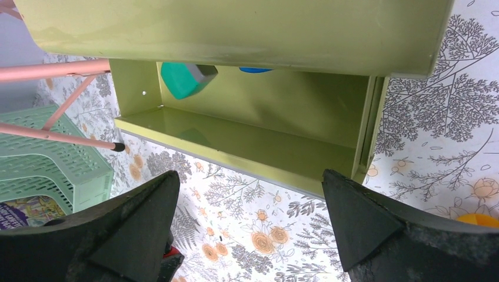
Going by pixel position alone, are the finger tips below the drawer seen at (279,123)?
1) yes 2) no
1) yes
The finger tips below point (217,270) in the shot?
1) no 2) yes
1) no
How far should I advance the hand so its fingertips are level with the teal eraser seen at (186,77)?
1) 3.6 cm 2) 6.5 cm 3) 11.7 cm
3) 11.7 cm
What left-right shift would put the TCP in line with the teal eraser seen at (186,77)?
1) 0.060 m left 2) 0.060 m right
1) 0.060 m left
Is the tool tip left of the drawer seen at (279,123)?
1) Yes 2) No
1) Yes
